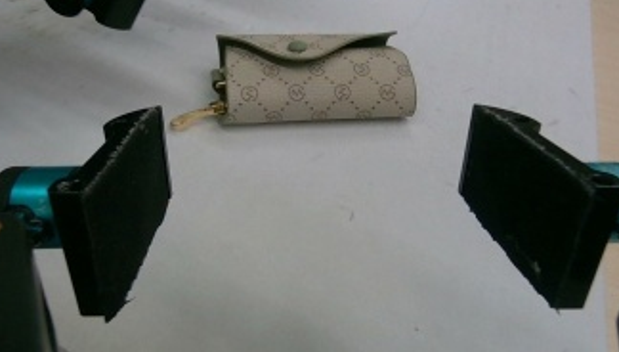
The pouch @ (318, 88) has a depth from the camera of 8 in.
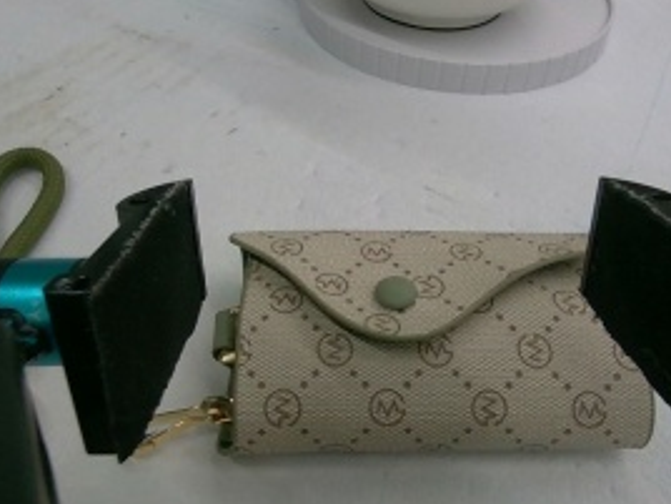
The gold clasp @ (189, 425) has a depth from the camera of 6 in.
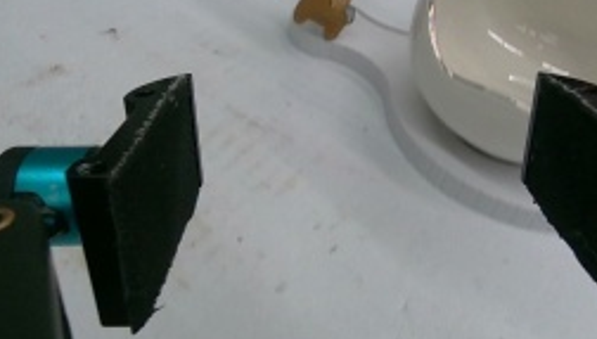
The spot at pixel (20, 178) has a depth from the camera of 3 in.
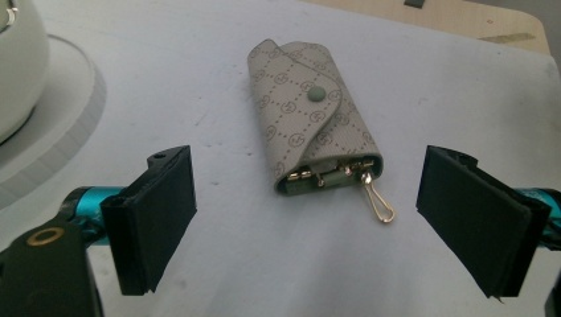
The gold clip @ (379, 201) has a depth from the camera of 6 in.
